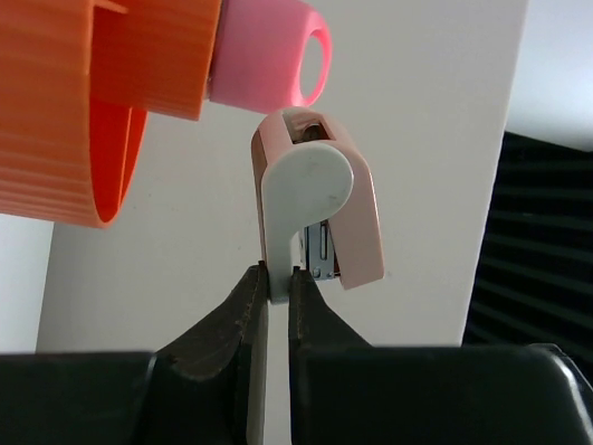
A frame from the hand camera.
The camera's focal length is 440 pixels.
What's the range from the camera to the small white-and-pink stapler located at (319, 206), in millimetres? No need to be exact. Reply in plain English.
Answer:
The small white-and-pink stapler located at (319, 206) sits about 128 mm away.
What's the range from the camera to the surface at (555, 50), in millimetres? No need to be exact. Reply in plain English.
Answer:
The surface at (555, 50) sits about 1124 mm away.
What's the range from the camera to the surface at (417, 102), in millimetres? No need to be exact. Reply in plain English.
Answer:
The surface at (417, 102) sits about 608 mm away.
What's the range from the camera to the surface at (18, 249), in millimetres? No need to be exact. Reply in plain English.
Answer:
The surface at (18, 249) sits about 353 mm away.
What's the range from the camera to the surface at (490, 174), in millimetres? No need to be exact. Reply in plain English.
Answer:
The surface at (490, 174) sits about 637 mm away.
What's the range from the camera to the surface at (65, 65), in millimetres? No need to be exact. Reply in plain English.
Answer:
The surface at (65, 65) sits about 90 mm away.
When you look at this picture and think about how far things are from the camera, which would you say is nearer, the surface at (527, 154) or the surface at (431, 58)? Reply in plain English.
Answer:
Pretty sure it's the surface at (431, 58).
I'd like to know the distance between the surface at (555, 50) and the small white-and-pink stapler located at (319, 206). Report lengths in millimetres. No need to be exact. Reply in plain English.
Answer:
It's about 1279 mm.
